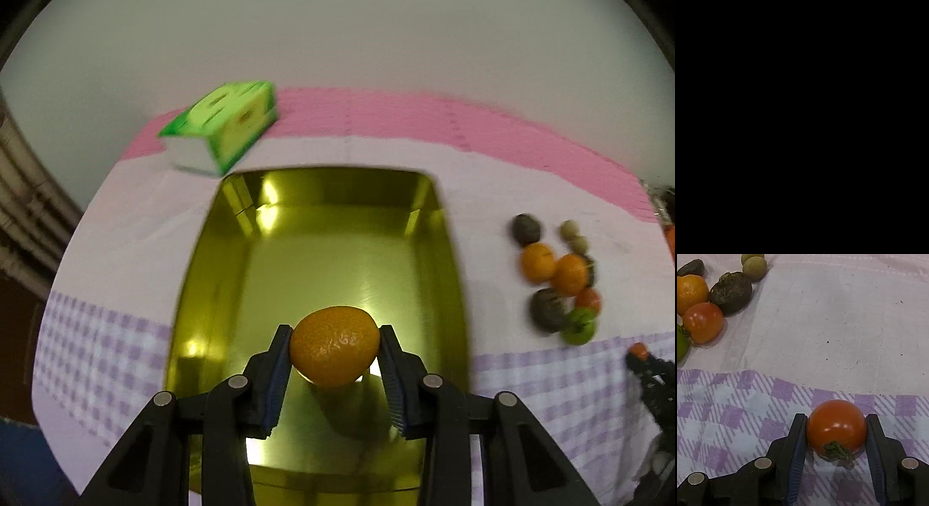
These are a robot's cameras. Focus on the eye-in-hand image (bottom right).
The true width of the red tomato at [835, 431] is 2.9 cm.
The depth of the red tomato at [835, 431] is 10.1 cm.
